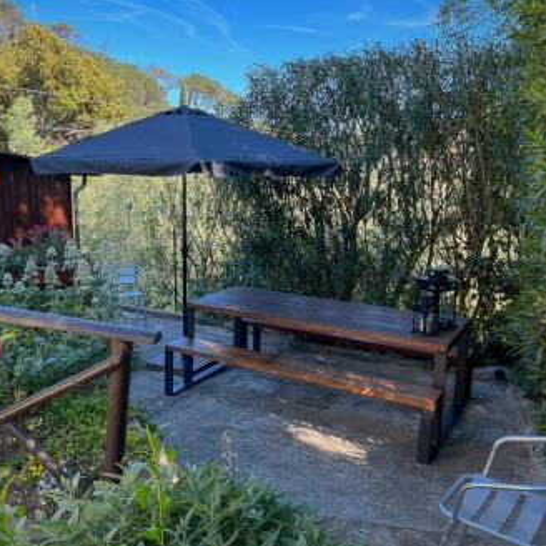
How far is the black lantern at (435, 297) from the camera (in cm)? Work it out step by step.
Edge pixels: (437, 266), (432, 335)
Physical span ~ 37.7 cm
Apparent span = sqrt((437 - 432)**2 + (335 - 266)**2) = 69 px
Focal length ~ 570 px
Distance from the camera = focal length * physical span / apparent span = 570 * 37.7 / 69 = 311.4 cm
